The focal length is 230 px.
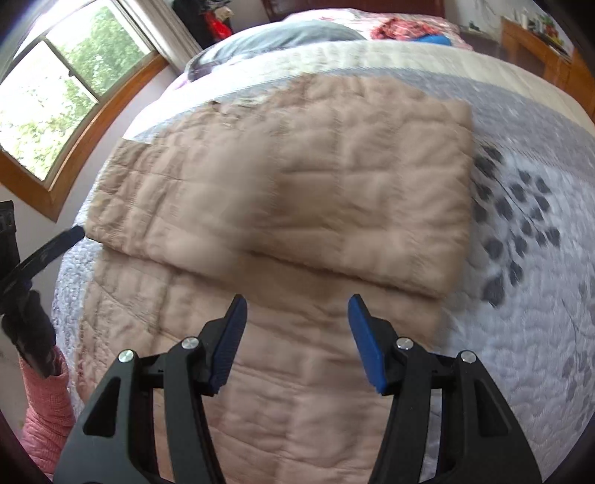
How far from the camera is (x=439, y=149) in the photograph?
153mm

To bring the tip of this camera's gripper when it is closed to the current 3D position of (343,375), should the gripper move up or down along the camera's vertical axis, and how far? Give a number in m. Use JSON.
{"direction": "down", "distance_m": 0.048}

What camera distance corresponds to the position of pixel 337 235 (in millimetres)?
166

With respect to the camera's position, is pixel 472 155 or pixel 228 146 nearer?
pixel 472 155

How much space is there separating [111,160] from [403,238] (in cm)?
44.6

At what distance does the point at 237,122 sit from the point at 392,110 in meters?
0.205

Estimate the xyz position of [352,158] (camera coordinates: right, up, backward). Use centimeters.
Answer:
(4.8, 7.6, -18.8)

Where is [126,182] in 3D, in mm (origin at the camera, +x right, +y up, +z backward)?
(-276, 99, -280)

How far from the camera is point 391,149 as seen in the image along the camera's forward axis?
0.580 feet

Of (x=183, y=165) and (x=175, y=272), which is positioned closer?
(x=175, y=272)

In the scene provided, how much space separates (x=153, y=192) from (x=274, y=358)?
0.906 ft

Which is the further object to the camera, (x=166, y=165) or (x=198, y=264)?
(x=166, y=165)

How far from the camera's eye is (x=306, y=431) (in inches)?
4.58

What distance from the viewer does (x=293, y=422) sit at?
0.122 meters

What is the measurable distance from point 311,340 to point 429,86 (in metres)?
0.344

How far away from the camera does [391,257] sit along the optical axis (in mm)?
146

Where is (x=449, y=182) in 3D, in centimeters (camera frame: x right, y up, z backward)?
(12.0, 4.9, -14.7)

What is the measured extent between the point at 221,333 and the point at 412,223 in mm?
140

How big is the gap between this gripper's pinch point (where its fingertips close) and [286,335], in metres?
0.034

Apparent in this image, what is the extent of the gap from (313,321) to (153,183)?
29.8 cm

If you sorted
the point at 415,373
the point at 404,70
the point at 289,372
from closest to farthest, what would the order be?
the point at 415,373
the point at 289,372
the point at 404,70

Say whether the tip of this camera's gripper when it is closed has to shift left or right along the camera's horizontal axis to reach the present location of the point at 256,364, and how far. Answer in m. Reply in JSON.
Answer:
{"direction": "left", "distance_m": 0.031}

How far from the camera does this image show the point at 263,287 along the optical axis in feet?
0.553

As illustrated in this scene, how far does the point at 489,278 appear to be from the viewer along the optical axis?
0.135 m

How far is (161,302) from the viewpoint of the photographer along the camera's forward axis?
19.4 centimetres

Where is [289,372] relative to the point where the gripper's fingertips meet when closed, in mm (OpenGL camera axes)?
(-7, -51, -8)

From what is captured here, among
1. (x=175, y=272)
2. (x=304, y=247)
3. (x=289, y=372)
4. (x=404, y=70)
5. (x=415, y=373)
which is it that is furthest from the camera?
(x=404, y=70)
